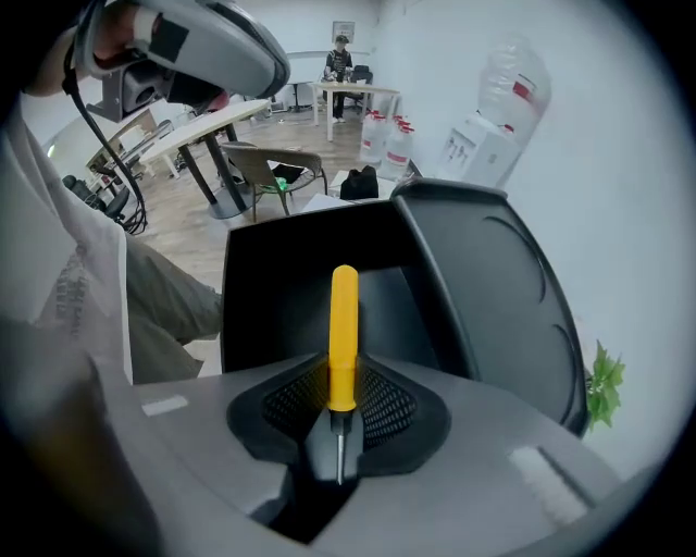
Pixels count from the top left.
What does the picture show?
A gripper holds a yellow-handled screwdriver near an open black container in a white-walled room with tables, chairs and large water bottles.
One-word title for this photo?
Screwdriver
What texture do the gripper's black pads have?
A grid of small holes
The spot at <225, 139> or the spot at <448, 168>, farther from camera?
The spot at <225, 139>.
